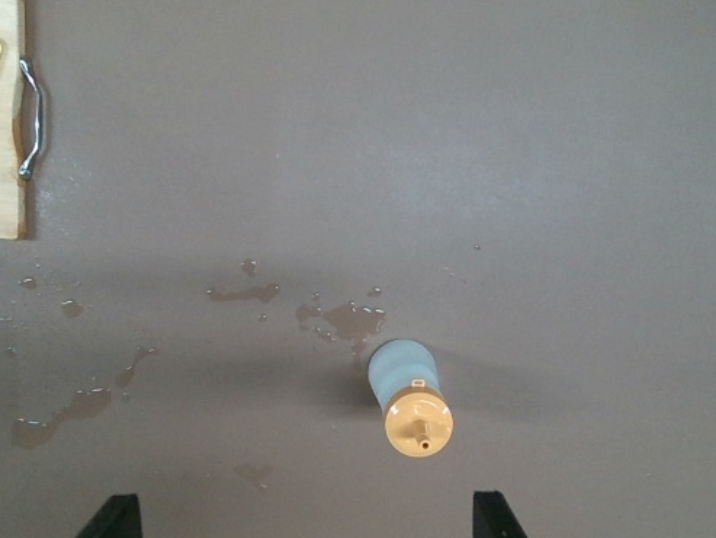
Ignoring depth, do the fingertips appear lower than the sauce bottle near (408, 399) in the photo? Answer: yes
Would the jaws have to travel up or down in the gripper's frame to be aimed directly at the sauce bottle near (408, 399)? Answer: down
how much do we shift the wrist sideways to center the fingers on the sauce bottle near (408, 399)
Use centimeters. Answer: right: 6.2 centimeters
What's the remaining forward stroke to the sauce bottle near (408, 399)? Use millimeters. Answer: about 269 millimeters
